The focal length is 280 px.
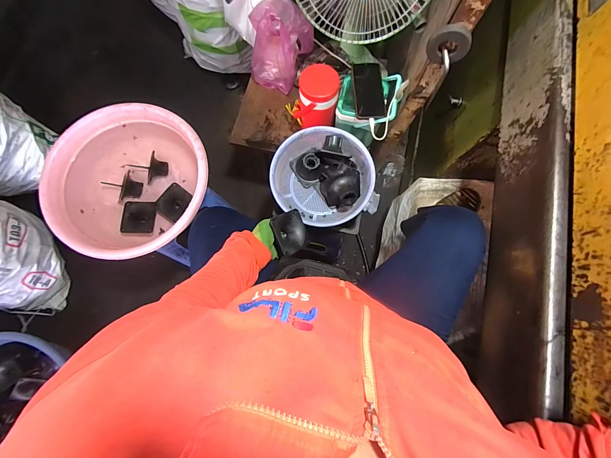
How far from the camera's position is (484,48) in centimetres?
82.2

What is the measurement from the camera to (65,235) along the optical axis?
0.748 meters

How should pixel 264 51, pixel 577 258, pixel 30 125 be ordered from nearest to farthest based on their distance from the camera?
pixel 577 258 → pixel 264 51 → pixel 30 125

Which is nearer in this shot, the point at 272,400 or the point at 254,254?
the point at 272,400

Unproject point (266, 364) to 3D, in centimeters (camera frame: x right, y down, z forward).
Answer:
(-2.9, 9.8, 20.4)

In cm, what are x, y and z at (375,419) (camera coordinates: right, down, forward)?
(4.5, 12.3, 18.1)

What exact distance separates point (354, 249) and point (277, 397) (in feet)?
3.632

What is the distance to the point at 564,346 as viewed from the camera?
390 mm

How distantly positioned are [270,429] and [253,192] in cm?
111.8

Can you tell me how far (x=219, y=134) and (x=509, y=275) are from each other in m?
1.390

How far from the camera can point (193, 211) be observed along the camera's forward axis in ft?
2.456

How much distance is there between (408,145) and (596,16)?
887mm

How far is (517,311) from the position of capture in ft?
1.481

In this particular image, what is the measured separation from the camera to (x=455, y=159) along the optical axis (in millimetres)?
836

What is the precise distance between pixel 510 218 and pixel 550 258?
0.115 metres

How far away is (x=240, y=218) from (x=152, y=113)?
456 mm

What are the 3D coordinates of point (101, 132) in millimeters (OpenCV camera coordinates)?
(-599, -283, 825)

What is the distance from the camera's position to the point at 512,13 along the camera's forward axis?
68.3 cm

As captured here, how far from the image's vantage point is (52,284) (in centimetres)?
123.5

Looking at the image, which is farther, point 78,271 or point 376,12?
point 78,271

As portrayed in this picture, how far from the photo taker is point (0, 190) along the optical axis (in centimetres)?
126.9

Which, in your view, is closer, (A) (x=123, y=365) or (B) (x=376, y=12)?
(A) (x=123, y=365)

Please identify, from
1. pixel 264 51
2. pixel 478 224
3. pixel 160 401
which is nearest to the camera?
pixel 160 401
